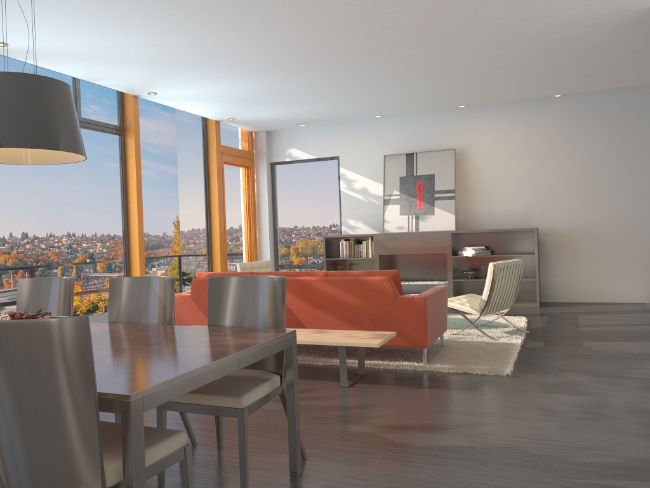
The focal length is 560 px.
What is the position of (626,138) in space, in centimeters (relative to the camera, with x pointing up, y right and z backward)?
(149, 446, -832)

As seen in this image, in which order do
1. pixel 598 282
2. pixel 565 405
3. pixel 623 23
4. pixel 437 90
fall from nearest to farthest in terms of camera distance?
1. pixel 565 405
2. pixel 623 23
3. pixel 437 90
4. pixel 598 282

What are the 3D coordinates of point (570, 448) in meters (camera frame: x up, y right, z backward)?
(-1.11, 1.30, -2.98)

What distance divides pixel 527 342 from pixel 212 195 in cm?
567

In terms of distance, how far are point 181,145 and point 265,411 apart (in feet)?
19.6

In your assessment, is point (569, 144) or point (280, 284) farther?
point (569, 144)

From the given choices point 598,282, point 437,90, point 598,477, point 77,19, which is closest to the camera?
point 598,477

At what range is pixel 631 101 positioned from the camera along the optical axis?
27.2ft

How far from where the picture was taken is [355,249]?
941 centimetres

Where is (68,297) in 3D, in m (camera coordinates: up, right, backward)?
(-0.37, -1.64, -3.59)

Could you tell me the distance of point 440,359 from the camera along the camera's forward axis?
16.4ft

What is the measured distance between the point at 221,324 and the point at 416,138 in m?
7.13

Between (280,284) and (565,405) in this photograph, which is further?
(565,405)

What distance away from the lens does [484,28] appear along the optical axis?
556cm

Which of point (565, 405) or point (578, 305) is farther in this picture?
point (578, 305)

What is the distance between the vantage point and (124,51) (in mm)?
5833

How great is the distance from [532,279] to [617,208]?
1.71m

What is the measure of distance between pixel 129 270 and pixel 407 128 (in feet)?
16.6

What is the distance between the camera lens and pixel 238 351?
7.56 feet

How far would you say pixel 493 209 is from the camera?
357 inches

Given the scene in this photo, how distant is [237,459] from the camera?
300cm

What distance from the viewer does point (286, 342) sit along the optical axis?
106 inches

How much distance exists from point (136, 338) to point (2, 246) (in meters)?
4.12
